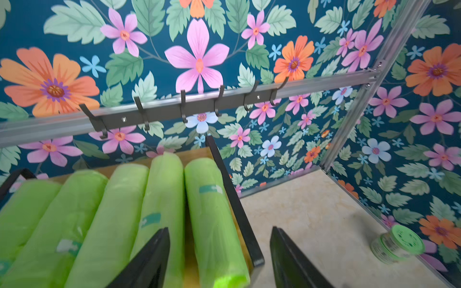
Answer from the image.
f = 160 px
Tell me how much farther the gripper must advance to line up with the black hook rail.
about 26.4 centimeters
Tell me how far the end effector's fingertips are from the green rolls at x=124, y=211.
about 12.3 centimeters
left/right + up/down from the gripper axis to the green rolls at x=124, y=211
10.0 centimeters to the left; 4.4 centimeters down
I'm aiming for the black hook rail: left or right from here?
left
